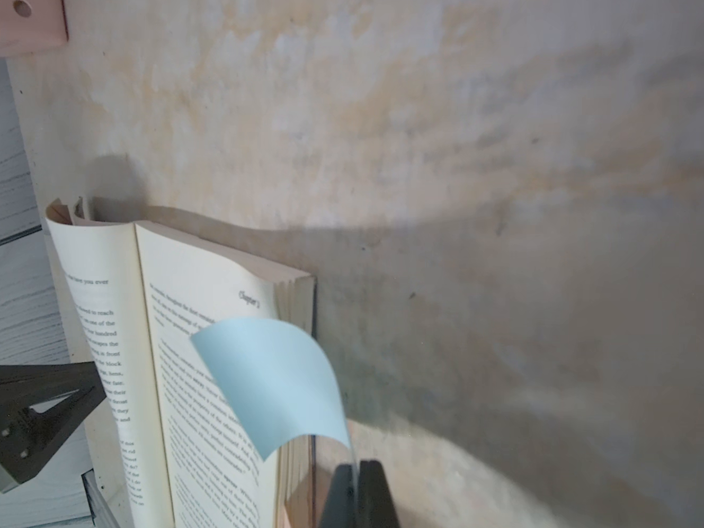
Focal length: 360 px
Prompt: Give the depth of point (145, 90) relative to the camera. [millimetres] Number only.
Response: 180

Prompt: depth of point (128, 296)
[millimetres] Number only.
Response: 203

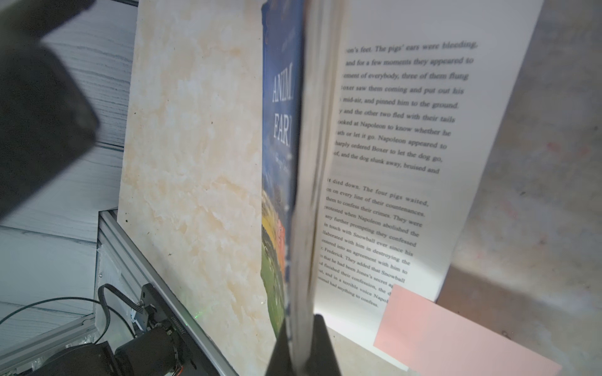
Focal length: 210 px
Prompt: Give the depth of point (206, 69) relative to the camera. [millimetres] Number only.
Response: 244

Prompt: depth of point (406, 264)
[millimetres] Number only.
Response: 145

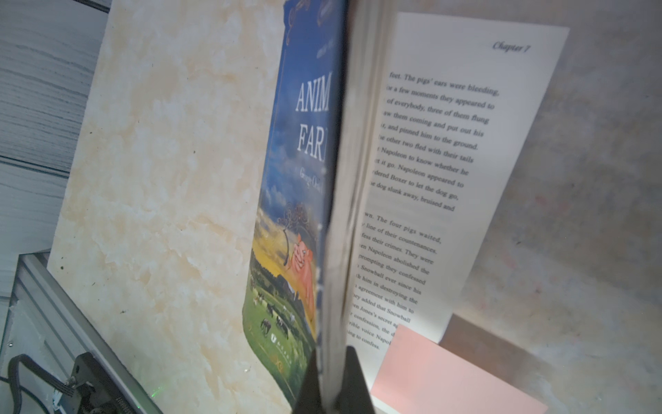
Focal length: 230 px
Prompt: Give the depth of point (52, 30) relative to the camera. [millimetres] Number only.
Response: 279

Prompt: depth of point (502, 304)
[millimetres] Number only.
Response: 137

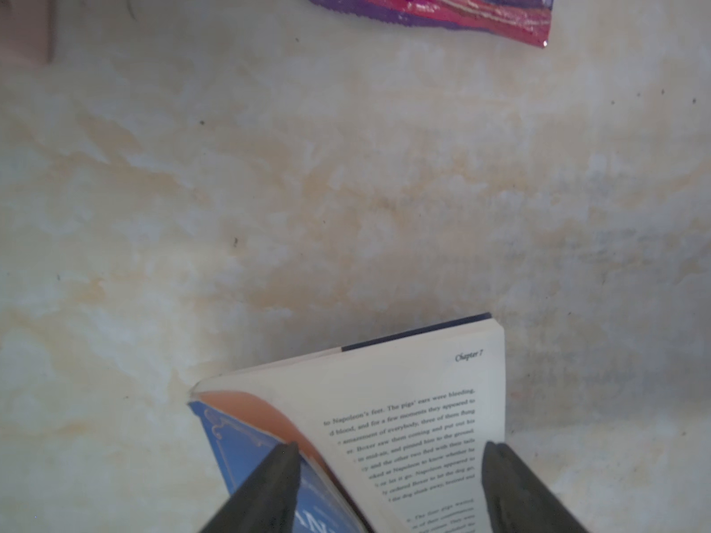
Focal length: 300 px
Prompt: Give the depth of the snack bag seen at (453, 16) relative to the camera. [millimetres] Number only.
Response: 144

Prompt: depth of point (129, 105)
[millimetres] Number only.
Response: 152

